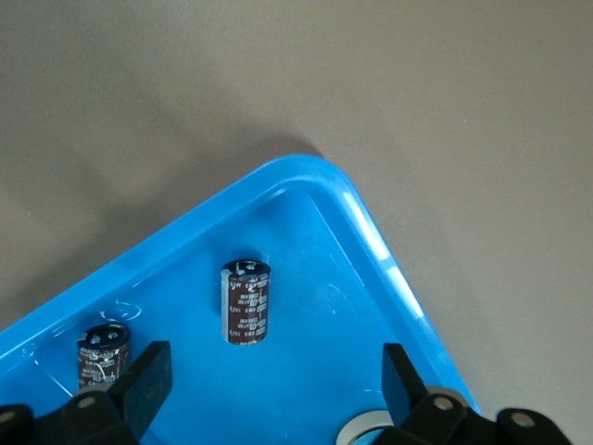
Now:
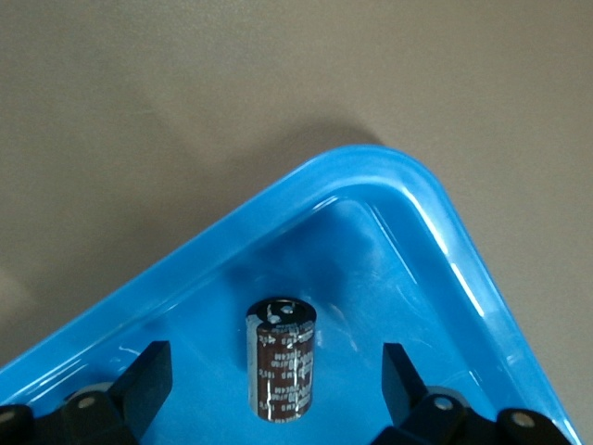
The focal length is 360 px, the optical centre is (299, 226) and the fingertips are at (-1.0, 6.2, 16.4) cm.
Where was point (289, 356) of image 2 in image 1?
[250, 296]
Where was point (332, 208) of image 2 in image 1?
[284, 196]
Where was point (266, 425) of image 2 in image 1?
[234, 347]
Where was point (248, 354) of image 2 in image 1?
[222, 296]
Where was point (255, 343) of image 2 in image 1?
[227, 287]
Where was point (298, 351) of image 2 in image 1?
[257, 293]
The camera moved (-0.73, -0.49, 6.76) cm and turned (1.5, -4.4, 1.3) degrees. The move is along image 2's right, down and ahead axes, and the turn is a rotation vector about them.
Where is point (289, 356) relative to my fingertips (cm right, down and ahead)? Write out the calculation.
In image 1: (250, 296)
Lens distortion: small
With the camera's turn undone = (250, 296) rotated by (-1.5, 4.4, -1.3) degrees = (279, 306)
Disparity in y = 306 - 356 = -50 px
Pixels from centre = 306 - 226 = 80 px
Depth = (focal length * move down - pixels from centre * move ahead) / disparity = (360 * (-0.49) - 80 * 6.76) / (-50) = (-176.4 - 540.8) / (-50) = -717.2 / (-50) = 14.3 cm
Right of the camera = (x - centre x) * depth / focal length = (289 - 299) * 14.3 / 360 = -0.4 cm
Down from the camera = (y - centre y) * depth / focal length = (356 - 226) * 14.3 / 360 = 5.2 cm
From the fingertips = (right, down, depth) - fingertips = (-0.4, 5.2, 14.3) - (-1.0, 6.2, 16.4) = (0.6, -1.0, -2.1) cm
Would the fingertips close on that exact spot? maybe
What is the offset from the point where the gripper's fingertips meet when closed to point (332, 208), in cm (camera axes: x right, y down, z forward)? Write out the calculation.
In image 1: (284, 196)
Lens distortion: small
With the camera's turn undone = (284, 196) rotated by (-1.5, 4.4, -1.3) degrees = (311, 206)
Disparity in x = 311 - 332 = -21 px
Pixels from centre = 311 - 299 = 12 px
Depth = (focal length * move right - pixels from centre * move ahead) / disparity = (360 * (-0.73) - 12 * 6.76) / (-21) = (-262.8 - 81.12) / (-21) = -343.92 / (-21) = 16.4 cm
Right of the camera = (x - centre x) * depth / focal length = (332 - 299) * 16.4 / 360 = 1.5 cm
Down from the camera = (y - centre y) * depth / focal length = (208 - 226) * 16.4 / 360 = -0.8 cm
From the fingertips = (right, down, depth) - fingertips = (1.5, -0.8, 16.4) - (-1.0, 6.2, 16.4) = (2.5, -7.0, 0.0) cm
Would the fingertips close on that exact spot? no
